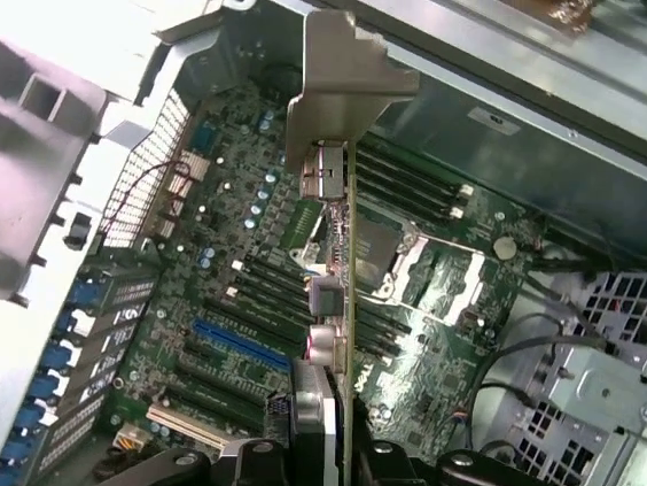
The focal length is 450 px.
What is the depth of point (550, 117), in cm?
23.3
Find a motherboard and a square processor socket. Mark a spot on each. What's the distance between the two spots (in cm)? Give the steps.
Motherboard: at (445, 249), depth ~ 38.1 cm
Square processor socket: at (379, 241), depth ~ 38.0 cm
Gap across the image ~ 5.7 cm
Depth gap = 38.1 - 38.0 = 0.1 cm
Straight-line distance = sqrt(gap across the image**2 + depth gap**2) = sqrt(5.7**2 + 0.1**2) = 5.7 cm
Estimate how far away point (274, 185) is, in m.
0.38
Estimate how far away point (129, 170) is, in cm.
27.0
